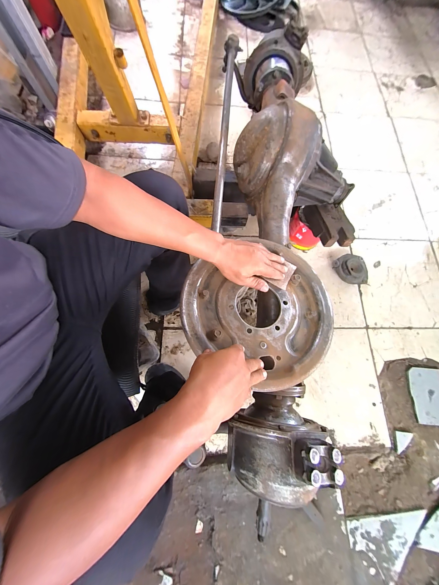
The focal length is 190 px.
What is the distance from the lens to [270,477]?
0.301 m

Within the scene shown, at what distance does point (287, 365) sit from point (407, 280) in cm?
82.2

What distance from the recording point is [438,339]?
72.9 cm

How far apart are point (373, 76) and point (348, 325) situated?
4.740ft

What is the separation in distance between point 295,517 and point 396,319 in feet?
2.501

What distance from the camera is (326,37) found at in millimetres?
1199

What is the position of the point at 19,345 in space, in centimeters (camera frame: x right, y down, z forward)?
(-24.9, 6.6, 24.0)

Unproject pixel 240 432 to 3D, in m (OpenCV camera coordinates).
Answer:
(0.039, 0.253, 0.348)

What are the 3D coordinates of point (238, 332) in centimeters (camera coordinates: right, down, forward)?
(3.5, 7.6, 36.3)

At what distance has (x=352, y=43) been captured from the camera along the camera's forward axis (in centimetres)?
115.4

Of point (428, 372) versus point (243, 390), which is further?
point (428, 372)

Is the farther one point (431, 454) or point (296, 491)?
point (431, 454)

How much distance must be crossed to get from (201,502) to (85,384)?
564 millimetres

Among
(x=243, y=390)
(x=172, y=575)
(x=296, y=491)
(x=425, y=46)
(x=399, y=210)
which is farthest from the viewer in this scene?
(x=425, y=46)

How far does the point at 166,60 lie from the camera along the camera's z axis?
1079 millimetres

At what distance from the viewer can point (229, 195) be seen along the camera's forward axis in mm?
770

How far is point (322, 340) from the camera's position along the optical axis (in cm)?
36.6

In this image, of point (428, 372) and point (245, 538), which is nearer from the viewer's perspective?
point (245, 538)

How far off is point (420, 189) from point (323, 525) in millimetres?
1390

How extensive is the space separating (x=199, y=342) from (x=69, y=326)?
226 millimetres

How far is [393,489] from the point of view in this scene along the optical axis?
601 millimetres

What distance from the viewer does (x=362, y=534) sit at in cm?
55.8

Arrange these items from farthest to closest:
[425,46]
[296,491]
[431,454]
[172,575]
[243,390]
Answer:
[425,46]
[431,454]
[172,575]
[296,491]
[243,390]
